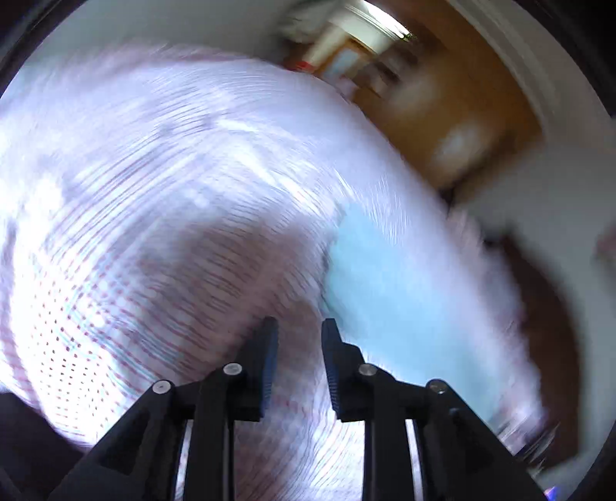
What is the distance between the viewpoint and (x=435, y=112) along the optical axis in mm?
2242

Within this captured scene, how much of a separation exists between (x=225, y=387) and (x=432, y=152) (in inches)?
135.28

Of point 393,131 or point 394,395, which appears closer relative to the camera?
point 394,395

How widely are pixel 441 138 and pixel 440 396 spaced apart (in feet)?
11.235

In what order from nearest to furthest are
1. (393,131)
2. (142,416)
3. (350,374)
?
(142,416), (350,374), (393,131)

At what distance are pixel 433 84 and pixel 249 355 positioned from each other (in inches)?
136.34

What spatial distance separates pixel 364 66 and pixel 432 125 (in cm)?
122.0

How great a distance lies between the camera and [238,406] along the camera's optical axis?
64 mm

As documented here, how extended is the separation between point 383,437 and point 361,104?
338.2cm

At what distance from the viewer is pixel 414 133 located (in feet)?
8.230

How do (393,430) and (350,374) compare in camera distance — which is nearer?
(393,430)

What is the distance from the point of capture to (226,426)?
5.3 centimetres

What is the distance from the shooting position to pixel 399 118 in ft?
8.082

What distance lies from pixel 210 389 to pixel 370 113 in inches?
131.40

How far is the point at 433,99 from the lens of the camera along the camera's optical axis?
7.030 ft

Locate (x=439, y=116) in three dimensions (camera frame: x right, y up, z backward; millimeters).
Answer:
(1800, 1899, -2254)

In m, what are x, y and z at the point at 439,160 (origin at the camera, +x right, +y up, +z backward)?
(1.875, 1.401, -2.599)

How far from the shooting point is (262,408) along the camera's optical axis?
0.065 m

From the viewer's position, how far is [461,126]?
2.215 m

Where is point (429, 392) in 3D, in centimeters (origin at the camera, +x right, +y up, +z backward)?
(4.4, -4.4, -6.4)

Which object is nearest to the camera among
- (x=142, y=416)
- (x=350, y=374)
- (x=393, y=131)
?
(x=142, y=416)

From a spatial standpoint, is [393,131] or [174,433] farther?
[393,131]

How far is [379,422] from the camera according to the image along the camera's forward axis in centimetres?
5.4
